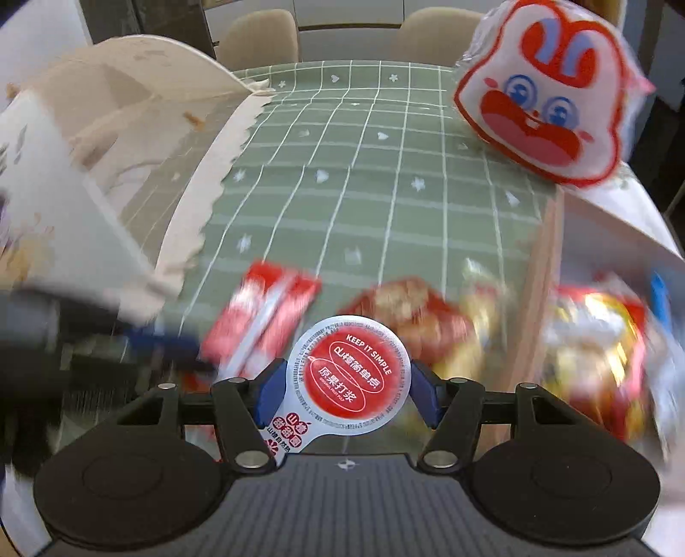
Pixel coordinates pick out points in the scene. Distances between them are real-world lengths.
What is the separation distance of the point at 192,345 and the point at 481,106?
1.184ft

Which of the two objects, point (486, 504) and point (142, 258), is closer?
point (486, 504)

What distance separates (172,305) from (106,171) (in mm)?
306

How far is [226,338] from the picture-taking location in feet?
0.72

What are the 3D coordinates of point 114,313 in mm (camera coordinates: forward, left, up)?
(168, 152, -15)

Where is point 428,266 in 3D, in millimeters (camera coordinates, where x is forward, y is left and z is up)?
(250, -65, 19)

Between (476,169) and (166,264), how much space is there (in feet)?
1.10

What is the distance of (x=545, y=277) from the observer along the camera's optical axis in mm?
167

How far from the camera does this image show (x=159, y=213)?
1.040 feet

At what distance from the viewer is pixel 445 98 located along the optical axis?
415 millimetres

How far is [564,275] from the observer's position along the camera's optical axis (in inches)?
9.11

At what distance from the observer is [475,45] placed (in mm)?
264

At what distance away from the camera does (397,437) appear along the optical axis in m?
0.18

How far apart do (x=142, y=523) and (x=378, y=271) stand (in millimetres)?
232

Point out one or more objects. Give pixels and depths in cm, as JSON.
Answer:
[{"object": "green checked tablecloth", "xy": [364, 180], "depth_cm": 31.4}]

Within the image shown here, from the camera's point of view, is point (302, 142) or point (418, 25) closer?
point (302, 142)

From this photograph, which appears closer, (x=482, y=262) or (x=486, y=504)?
(x=486, y=504)

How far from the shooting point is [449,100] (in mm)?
411
